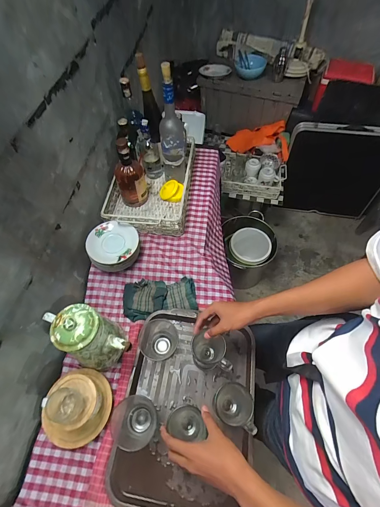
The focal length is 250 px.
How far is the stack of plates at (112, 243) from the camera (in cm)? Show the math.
Edge pixels: (85, 246), (139, 246)
Real size ≈ 16.6 cm
Size in pixels = 139 - 85 = 54 px
Distance from the camera = focal length · real size / size in pixels = 250 · 16.6 / 54 = 76.9 cm
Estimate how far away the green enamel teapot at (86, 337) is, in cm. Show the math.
Edge pixels: (45, 313), (117, 363)
Real size ≈ 20.3 cm
Size in pixels = √((117 - 45)² + (363 - 313)²) = 88 px
Distance from the camera = focal length · real size / size in pixels = 250 · 20.3 / 88 = 57.7 cm
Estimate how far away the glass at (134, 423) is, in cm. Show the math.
Edge pixels: (133, 394), (133, 452)
Real size ≈ 12.5 cm
Size in pixels = 452 - 394 = 58 px
Distance from the camera = focal length · real size / size in pixels = 250 · 12.5 / 58 = 53.9 cm
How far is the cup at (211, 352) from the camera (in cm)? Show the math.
Edge pixels: (204, 329), (204, 370)
Real size ≈ 9.8 cm
Size in pixels = 370 - 329 = 41 px
Distance from the camera = focal length · real size / size in pixels = 250 · 9.8 / 41 = 59.8 cm
